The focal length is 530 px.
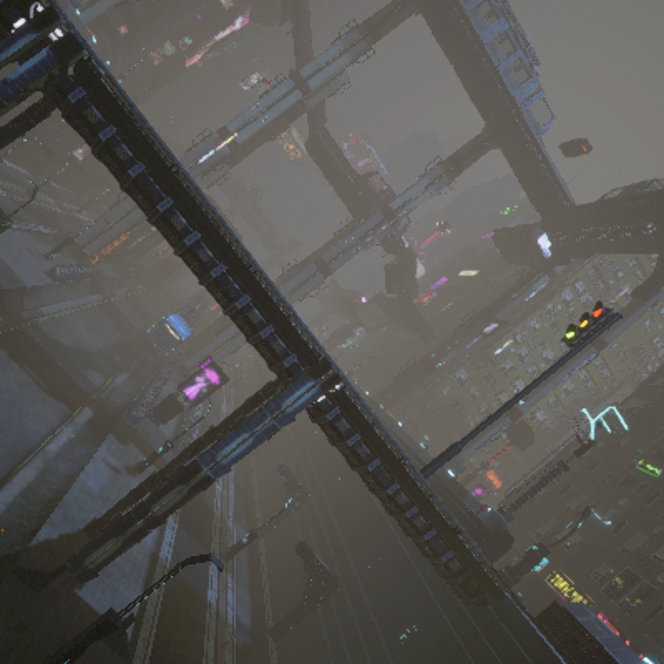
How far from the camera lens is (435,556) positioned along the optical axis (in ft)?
70.9

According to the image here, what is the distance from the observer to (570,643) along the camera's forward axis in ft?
62.7

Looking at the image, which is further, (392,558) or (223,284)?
(392,558)

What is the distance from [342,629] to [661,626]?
17700 mm

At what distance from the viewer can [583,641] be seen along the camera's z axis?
743 inches

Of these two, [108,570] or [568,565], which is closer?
[108,570]

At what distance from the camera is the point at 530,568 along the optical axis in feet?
94.3

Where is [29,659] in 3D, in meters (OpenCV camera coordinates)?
(-8.56, 9.33, 14.78)

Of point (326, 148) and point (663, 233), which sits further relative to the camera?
point (326, 148)

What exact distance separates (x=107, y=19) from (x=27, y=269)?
1746 inches

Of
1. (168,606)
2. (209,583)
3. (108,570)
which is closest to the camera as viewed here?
(108,570)

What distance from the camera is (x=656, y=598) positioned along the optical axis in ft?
91.2

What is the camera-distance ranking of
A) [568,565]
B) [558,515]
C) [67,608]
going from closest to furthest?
[67,608] → [568,565] → [558,515]

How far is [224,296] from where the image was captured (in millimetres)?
19193

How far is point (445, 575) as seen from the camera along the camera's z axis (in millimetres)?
22028

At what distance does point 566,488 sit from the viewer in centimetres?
4001

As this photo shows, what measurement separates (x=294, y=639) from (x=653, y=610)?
65.3ft

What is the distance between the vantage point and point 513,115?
171 ft

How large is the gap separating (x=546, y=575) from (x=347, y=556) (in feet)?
48.2

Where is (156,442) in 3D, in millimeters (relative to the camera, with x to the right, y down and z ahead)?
(-11784, 7597, 35884)

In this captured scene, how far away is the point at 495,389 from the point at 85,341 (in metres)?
53.7

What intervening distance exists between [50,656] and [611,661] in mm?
18231

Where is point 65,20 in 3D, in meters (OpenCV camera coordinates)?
(-7.68, -8.93, 16.21)
